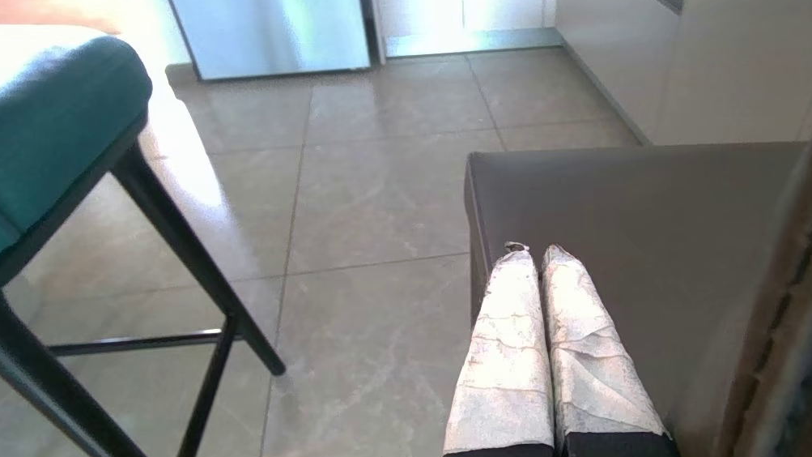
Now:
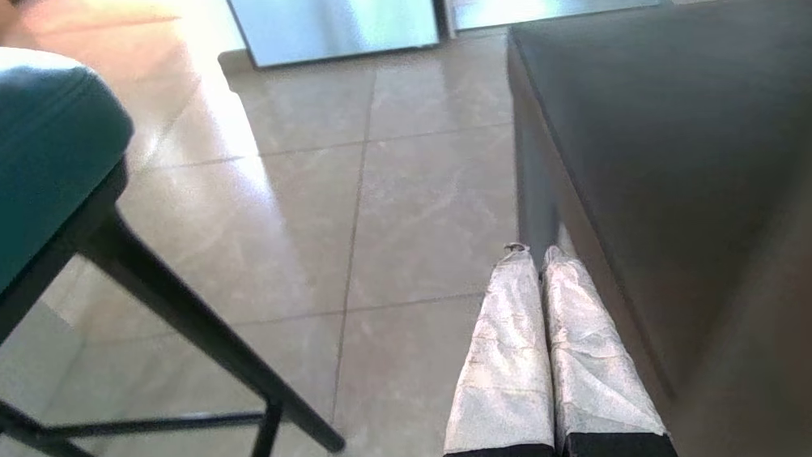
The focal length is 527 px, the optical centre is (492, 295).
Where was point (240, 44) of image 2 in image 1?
[186, 59]
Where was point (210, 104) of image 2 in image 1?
[156, 110]
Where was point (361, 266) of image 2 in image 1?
[299, 241]
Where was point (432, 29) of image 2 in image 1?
[365, 55]
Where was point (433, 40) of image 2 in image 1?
[365, 64]
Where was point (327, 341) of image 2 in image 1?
[269, 297]
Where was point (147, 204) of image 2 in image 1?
[100, 192]
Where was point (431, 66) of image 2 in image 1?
[364, 86]
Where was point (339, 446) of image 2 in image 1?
[281, 371]
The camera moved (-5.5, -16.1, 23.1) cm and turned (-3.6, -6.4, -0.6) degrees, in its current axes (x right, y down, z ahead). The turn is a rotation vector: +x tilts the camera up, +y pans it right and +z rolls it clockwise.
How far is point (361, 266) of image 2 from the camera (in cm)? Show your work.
In image 1: (299, 241)
Lens distortion: small
With the camera's turn undone = (299, 241) rotated by (3.6, 6.4, 0.6) degrees = (363, 208)
Disparity in y = 208 - 266 = -58 px
Pixels from centre = 208 - 295 = -87 px
Depth = (focal length × move down - pixels from centre × move ahead) / disparity = (527 × (-16.1) - (-87) × 23.1) / (-58) = (-8484.7 - (-2009.7)) / (-58) = -6475 / (-58) = 111.6 cm
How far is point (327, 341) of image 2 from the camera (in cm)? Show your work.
In image 1: (269, 297)
Lens distortion: small
With the camera's turn undone = (269, 297) rotated by (3.6, 6.4, 0.6) degrees = (335, 262)
Disparity in y = 262 - 341 = -79 px
Pixels from centre = 262 - 295 = -33 px
Depth = (focal length × move down - pixels from centre × move ahead) / disparity = (527 × (-16.1) - (-33) × 23.1) / (-79) = (-8484.7 - (-762.3)) / (-79) = -7722.4 / (-79) = 97.8 cm
